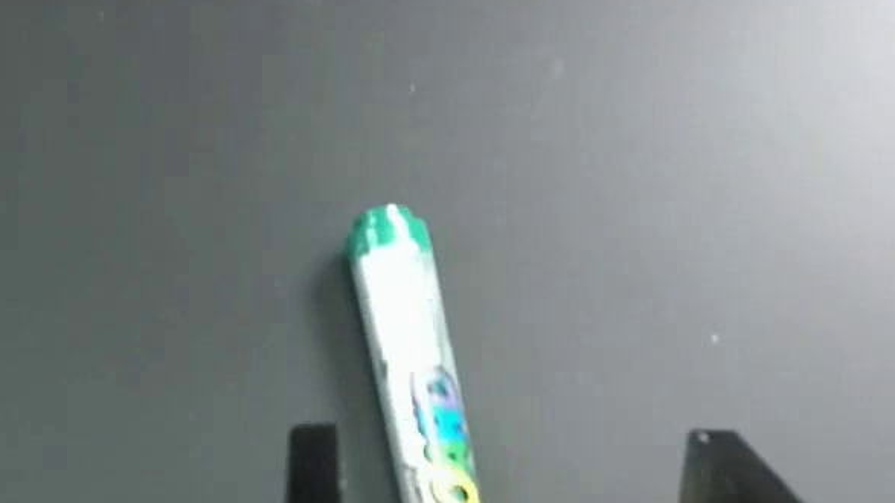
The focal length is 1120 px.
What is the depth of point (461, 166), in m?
0.279
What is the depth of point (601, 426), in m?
0.262
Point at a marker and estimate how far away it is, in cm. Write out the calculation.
Location: (435, 461)
Edges: (394, 475), (474, 459)
Size in pixels = √((474 − 394)² + (475 − 459)²) = 82 px
Real size ≈ 1.8 cm
Distance = focal length × real size ÷ size in pixels = 1120 × 1.8 ÷ 82 = 24.6 cm
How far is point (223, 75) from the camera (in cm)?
29.1
